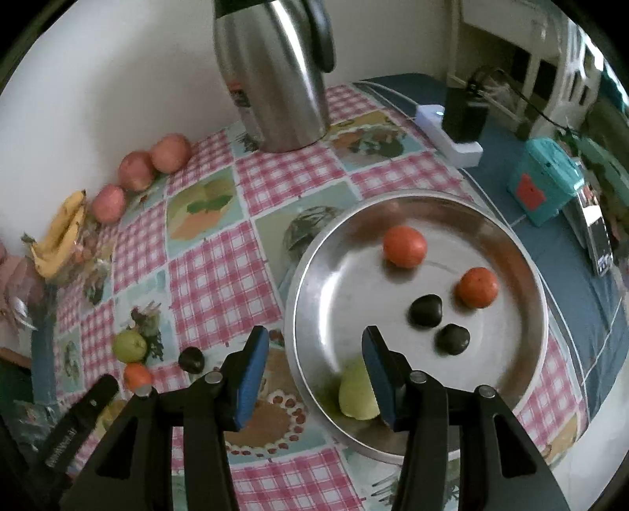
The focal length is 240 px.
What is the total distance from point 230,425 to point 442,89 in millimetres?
575

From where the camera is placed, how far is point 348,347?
0.195 metres

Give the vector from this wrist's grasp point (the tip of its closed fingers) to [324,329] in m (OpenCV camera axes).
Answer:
(0.008, 0.014, 0.072)

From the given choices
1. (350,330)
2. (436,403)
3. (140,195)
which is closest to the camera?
(436,403)

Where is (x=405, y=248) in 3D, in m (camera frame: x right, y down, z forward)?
(0.075, -0.018, 0.187)

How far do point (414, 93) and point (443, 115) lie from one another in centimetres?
17.4

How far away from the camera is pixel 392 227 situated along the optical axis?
0.220 m

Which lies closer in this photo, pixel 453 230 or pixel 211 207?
pixel 453 230

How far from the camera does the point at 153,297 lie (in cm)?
25.3

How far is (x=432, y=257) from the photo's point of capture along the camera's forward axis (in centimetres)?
21.1

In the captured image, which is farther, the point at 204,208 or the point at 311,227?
the point at 204,208

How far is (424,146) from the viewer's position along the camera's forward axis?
0.268 m

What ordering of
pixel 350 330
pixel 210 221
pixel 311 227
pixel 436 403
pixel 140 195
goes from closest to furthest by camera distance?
1. pixel 436 403
2. pixel 350 330
3. pixel 311 227
4. pixel 210 221
5. pixel 140 195

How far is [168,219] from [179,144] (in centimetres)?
13.9

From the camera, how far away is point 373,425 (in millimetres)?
156

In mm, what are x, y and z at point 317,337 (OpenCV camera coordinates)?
(3, 55, 194)

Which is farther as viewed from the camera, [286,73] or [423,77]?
[423,77]

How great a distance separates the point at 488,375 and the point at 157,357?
341 millimetres

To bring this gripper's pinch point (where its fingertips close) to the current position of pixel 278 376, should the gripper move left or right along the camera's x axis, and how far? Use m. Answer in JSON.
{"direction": "left", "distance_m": 0.032}

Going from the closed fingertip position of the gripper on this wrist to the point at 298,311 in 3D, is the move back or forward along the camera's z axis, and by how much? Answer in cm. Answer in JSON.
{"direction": "forward", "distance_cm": 5.7}

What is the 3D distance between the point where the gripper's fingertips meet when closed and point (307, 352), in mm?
56

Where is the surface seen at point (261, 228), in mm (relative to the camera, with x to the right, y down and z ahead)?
(-57, -46, 259)

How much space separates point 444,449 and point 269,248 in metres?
0.230

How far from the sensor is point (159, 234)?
0.288 meters

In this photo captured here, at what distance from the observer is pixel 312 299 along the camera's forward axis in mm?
200

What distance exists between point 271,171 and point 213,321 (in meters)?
0.196

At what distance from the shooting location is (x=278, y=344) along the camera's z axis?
20.7 cm
